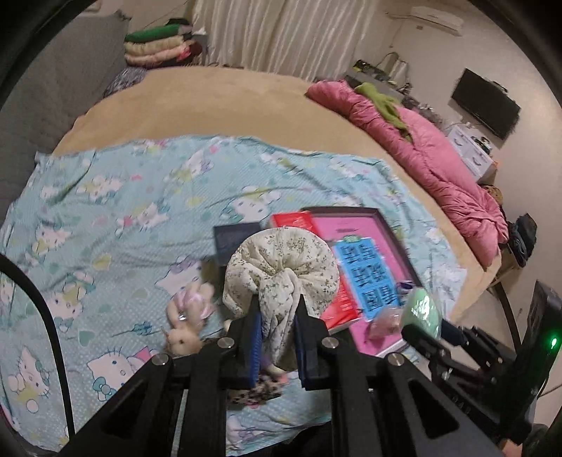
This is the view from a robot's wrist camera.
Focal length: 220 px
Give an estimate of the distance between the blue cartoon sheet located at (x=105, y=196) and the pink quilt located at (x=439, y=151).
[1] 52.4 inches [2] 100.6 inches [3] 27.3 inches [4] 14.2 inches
1
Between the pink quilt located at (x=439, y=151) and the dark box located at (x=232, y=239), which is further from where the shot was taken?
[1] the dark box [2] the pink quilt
2
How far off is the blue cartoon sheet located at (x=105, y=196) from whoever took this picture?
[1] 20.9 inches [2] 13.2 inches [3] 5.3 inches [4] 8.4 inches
2
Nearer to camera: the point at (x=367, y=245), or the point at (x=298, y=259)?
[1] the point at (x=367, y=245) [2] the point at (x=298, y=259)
2
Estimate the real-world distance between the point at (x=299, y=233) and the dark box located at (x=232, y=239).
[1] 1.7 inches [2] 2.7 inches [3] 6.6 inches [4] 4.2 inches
3
